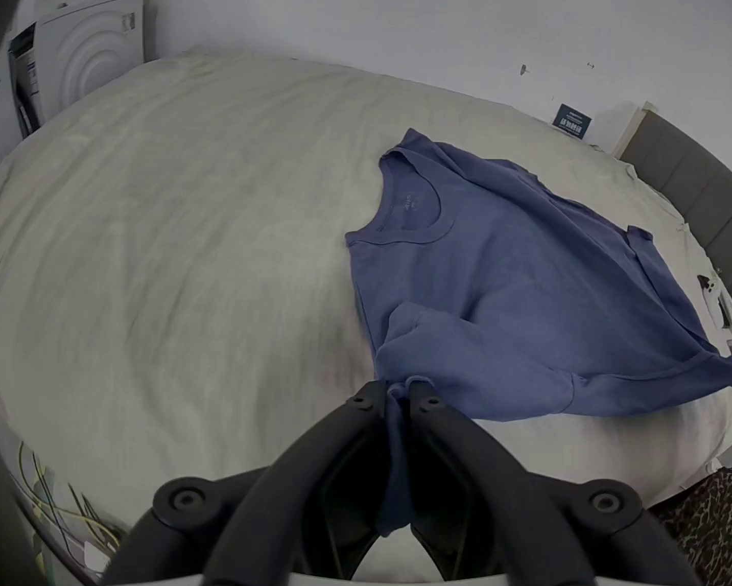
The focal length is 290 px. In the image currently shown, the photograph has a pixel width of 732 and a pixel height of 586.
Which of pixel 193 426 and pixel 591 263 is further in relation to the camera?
pixel 591 263

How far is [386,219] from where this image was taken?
296mm

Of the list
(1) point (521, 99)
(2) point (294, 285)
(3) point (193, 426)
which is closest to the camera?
(3) point (193, 426)

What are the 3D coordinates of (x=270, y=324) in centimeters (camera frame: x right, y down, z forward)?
(-7.5, 2.6, 22.0)

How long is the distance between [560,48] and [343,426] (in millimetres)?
1310

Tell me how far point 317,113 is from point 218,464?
0.524m

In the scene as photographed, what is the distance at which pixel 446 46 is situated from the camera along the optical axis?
0.747 m

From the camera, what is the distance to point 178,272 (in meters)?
0.228

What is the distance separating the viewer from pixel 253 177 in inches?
12.50

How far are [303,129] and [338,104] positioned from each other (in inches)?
6.09

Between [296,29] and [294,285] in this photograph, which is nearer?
[294,285]

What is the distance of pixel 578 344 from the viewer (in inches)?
8.68

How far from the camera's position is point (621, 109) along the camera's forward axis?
73.4cm

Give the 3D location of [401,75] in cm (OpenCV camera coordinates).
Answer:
(11.2, -80.1, 86.2)

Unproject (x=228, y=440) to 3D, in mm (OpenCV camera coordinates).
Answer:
(-92, 99, 166)

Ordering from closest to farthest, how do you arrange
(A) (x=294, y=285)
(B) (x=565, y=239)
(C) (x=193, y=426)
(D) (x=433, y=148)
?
(C) (x=193, y=426)
(A) (x=294, y=285)
(B) (x=565, y=239)
(D) (x=433, y=148)

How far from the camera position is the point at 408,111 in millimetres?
546

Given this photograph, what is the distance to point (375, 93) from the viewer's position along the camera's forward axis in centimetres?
59.8

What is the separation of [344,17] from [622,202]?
3.564ft

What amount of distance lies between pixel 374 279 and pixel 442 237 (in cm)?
8.4

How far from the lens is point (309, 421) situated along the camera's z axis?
0.610ft

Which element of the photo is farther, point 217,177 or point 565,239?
point 217,177

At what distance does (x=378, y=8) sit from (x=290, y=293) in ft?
3.500
